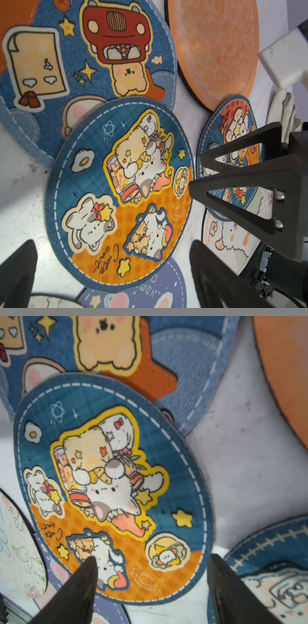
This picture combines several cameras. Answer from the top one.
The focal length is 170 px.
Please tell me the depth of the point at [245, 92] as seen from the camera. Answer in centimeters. 31.1 cm.
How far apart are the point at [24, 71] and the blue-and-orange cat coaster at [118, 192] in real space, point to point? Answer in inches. 4.8 in.
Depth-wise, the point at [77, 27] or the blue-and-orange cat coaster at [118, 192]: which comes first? The point at [77, 27].
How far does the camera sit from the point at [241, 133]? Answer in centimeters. 31.7 cm.
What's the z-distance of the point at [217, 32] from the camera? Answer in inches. 9.9 in.
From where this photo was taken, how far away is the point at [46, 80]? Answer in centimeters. 11.6 cm.
